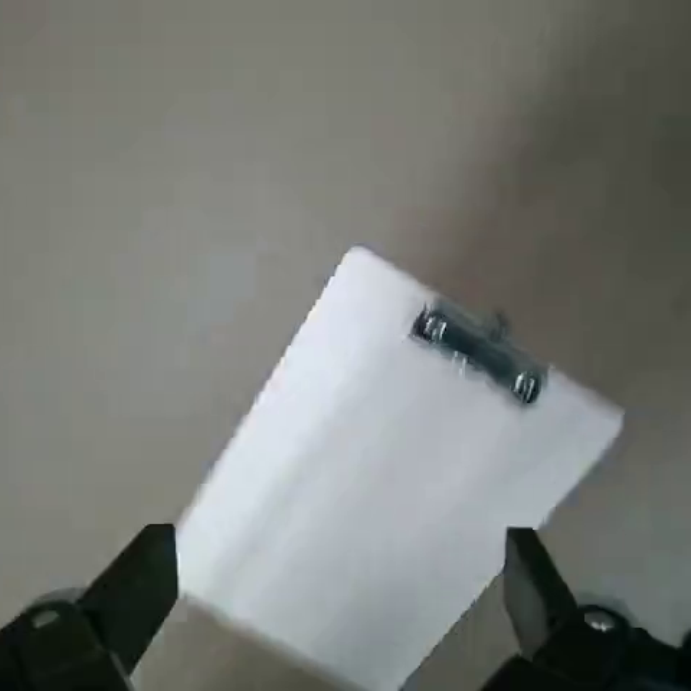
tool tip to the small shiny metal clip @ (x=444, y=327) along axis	22.4 cm.
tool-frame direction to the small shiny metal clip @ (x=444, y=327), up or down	Up.
